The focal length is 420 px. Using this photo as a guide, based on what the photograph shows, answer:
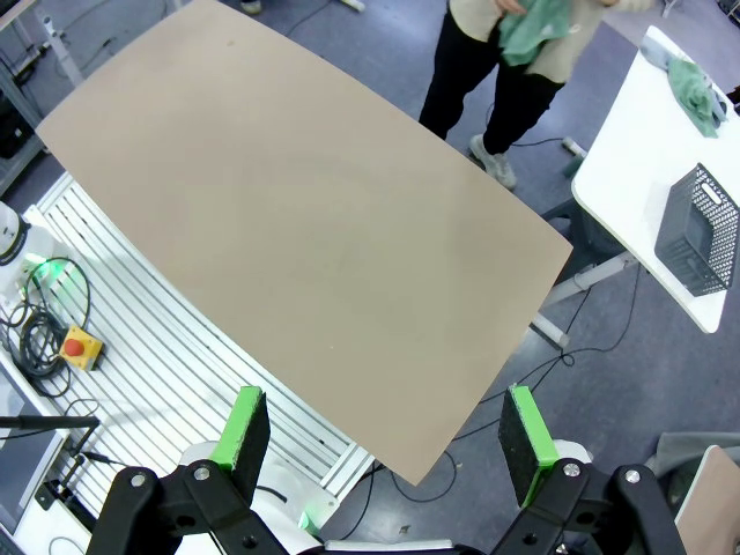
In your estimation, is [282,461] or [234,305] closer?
[234,305]

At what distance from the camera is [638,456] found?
1640mm

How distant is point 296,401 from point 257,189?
0.43 metres

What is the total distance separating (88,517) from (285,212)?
2.707 ft

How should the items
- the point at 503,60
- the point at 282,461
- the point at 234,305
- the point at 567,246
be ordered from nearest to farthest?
the point at 234,305 → the point at 282,461 → the point at 567,246 → the point at 503,60

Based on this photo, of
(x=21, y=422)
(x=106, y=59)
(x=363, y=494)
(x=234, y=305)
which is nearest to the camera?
(x=21, y=422)

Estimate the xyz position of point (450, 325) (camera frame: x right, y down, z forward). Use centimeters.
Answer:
(14.6, 7.2, 76.6)

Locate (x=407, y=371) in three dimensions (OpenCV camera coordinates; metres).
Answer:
(0.064, 0.151, 0.734)

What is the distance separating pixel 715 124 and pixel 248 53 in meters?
1.58

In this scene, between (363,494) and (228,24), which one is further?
(363,494)

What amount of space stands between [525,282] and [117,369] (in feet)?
2.92

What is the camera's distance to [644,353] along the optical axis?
1.78m

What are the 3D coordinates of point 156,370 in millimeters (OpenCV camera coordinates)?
(-458, 179, 804)

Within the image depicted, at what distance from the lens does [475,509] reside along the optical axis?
1.52 meters

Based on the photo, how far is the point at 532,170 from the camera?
197.5 centimetres

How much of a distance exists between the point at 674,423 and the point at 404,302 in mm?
1922

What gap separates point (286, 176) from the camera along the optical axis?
80.2 cm

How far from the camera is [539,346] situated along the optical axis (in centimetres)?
172.7

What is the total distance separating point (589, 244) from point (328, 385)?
1.17 meters

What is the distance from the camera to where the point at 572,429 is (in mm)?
1643

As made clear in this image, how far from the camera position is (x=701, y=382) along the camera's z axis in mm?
1785

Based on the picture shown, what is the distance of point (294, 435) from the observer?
0.81 meters

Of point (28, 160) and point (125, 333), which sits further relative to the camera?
point (28, 160)
